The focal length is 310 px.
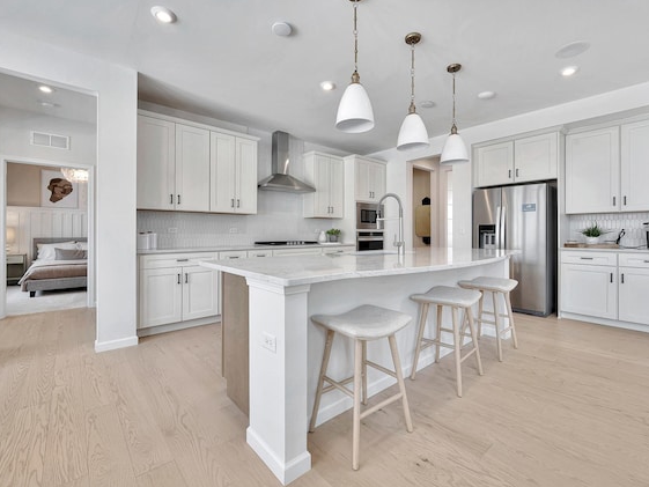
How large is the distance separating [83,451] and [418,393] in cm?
185

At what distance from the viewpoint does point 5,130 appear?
12.2ft

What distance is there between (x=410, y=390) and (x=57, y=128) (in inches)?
204

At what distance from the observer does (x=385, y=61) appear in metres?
2.85

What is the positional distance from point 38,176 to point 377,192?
711 cm

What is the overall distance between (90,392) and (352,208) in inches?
165

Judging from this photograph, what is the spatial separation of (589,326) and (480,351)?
5.72ft

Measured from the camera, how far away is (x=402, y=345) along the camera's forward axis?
2.21 meters

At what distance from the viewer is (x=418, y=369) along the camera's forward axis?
7.73ft

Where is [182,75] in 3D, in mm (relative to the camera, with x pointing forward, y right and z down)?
(3077, -1414, -1667)

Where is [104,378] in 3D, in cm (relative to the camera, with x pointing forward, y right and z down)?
(224, -159, 98)

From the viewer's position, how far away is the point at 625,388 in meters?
2.11

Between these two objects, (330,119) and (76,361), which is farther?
(330,119)

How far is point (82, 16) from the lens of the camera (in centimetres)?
223

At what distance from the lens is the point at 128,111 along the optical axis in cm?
292

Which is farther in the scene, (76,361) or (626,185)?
(626,185)

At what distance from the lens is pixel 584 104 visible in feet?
11.8

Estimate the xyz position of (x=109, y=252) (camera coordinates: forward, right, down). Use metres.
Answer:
(2.81, -1.96, 0.08)

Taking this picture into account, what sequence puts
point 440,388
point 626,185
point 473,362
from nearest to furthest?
point 440,388 → point 473,362 → point 626,185

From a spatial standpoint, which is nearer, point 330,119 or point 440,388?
point 440,388

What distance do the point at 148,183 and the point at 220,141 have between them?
102 cm

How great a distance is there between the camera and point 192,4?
2.10 m

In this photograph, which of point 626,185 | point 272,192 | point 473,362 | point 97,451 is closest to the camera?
point 97,451
